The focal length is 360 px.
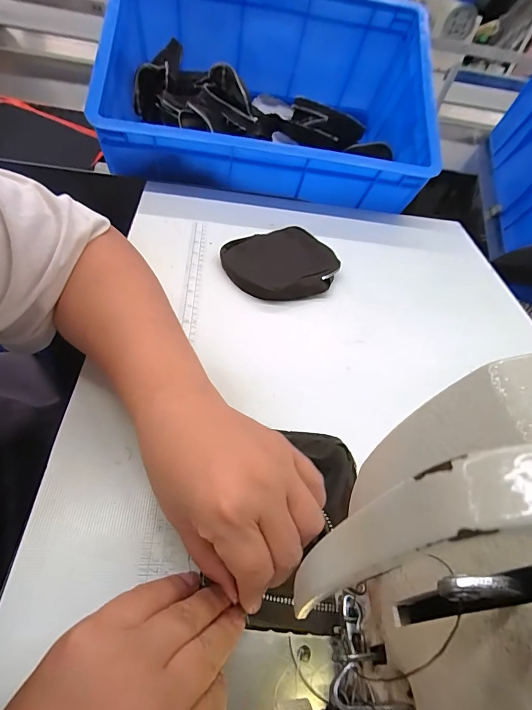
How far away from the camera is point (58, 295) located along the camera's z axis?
0.283 metres

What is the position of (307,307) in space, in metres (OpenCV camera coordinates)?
(0.047, -0.054, 0.437)

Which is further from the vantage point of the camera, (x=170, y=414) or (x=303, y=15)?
(x=303, y=15)

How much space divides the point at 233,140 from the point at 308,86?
44.1 cm

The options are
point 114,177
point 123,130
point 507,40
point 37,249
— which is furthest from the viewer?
point 507,40

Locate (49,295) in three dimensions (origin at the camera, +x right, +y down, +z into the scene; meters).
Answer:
(-0.170, -0.046, 0.275)

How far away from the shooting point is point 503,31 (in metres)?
1.654

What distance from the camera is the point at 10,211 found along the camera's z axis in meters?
0.240

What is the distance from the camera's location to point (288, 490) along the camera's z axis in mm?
206

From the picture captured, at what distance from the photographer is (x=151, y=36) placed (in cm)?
70.7

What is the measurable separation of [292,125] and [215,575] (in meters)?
0.689

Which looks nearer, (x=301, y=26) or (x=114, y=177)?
(x=114, y=177)

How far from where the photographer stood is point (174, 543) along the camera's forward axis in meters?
0.240

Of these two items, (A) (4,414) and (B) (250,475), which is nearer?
(B) (250,475)

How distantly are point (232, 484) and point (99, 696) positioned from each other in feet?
0.311

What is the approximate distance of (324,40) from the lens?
2.283ft

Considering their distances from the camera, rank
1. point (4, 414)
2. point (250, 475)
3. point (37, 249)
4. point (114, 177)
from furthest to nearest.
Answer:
point (114, 177) > point (4, 414) > point (37, 249) > point (250, 475)

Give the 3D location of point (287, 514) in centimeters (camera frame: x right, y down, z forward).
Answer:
(1.1, 8.9, 20.0)

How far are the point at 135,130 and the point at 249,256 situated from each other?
25.0 cm

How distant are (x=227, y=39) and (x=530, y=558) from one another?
2.954ft

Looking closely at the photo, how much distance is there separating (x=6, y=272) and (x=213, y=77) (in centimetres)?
54.5

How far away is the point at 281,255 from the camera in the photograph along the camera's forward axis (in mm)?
462

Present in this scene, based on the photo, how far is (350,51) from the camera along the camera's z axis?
70.9cm
